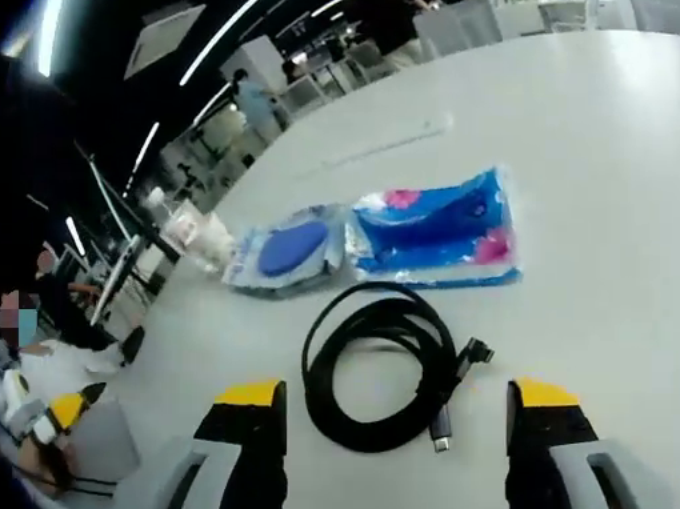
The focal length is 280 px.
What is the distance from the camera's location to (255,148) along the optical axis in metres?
4.345

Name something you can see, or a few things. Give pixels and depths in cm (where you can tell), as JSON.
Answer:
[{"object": "white table", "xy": [643, 212]}, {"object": "coiled black cable", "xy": [382, 365]}, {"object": "blue disc", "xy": [288, 249], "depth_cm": 32.9}]

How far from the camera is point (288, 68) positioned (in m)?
2.660

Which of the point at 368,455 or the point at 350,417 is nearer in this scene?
the point at 368,455

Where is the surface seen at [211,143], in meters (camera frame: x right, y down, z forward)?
(-2.493, -2.037, 4.623)

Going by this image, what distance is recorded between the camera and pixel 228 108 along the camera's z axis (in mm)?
4426

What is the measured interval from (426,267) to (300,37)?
3.772 metres

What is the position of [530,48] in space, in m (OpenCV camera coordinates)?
(0.430, -0.515, 0.430)

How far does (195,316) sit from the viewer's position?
41.0 centimetres

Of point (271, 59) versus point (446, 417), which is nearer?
point (446, 417)

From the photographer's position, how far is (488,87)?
369 mm

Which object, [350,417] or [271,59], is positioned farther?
[271,59]

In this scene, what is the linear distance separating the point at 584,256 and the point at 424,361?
0.124m

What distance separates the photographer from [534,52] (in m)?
0.399

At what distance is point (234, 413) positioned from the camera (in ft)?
0.250

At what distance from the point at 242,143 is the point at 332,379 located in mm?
4980

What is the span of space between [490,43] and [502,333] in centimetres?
146.8

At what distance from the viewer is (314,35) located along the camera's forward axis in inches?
106.51
